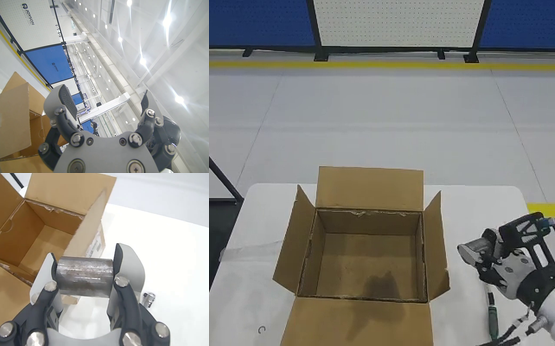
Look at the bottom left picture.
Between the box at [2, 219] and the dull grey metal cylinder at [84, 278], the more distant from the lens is the box.
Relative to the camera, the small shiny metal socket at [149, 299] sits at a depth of 39.5 cm.
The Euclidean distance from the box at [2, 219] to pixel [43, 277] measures 42.0 cm.
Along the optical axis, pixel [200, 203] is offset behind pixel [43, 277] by 111.9 cm.
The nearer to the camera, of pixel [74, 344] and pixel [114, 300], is pixel [74, 344].
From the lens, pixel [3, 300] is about 27.2 cm away.
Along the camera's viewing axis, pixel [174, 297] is 41.2 cm out.
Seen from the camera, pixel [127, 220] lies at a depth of 50.7 cm.
